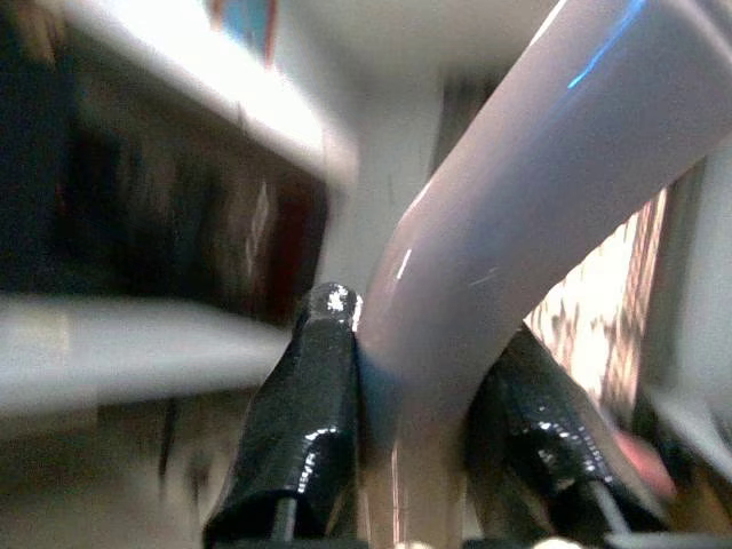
<question>Does the gap between the lens and point (541, 355) exceed 3.6 centimeters?</question>
<answer>Yep</answer>
<question>Please report the distance between the lens and point (479, 329). [cm]</question>
<answer>Looks like 6.2 centimeters.</answer>
<question>How far is point (479, 329) from point (442, 342)? [cm]</question>
<answer>My estimate is 0.5 centimeters.</answer>
<question>What distance is there between point (375, 485) and point (504, 279)? [cm]</question>
<answer>Around 4.0 centimeters.</answer>
<question>How long would a straight line from point (405, 494) to point (541, 355) be? [cm]</question>
<answer>Looks like 3.3 centimeters.</answer>
<question>is point (437, 434) closer than 3 centimeters to the camera</question>
<answer>Nope</answer>
